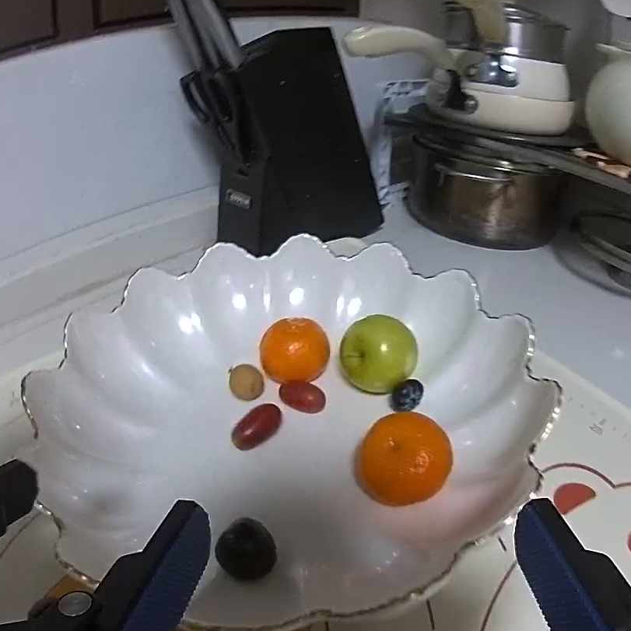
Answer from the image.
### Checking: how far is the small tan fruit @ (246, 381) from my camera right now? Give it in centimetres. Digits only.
29.9

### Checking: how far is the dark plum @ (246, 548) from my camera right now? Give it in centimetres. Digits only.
19.9

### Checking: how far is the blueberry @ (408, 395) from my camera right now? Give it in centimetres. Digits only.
28.7

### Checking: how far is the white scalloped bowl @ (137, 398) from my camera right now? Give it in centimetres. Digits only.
28.6

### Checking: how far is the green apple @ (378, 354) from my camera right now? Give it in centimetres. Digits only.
28.7

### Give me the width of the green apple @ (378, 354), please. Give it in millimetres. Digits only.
50

